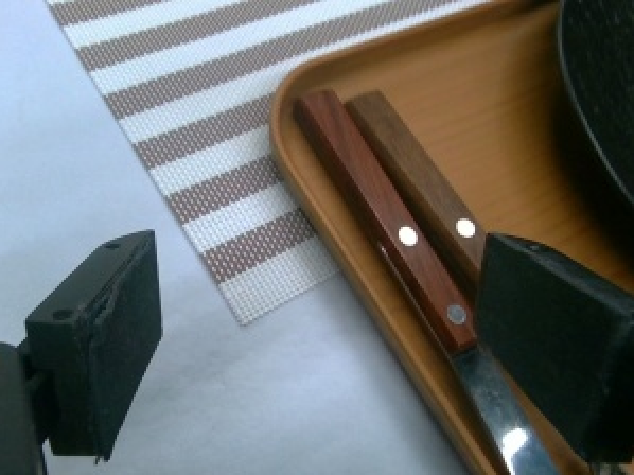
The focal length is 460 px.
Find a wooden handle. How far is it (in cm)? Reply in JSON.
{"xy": [348, 157], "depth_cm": 15.3}
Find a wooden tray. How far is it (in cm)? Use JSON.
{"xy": [463, 71], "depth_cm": 19.2}
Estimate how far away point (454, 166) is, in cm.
17.2
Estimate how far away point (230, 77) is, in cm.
17.4
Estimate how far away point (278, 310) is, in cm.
14.1
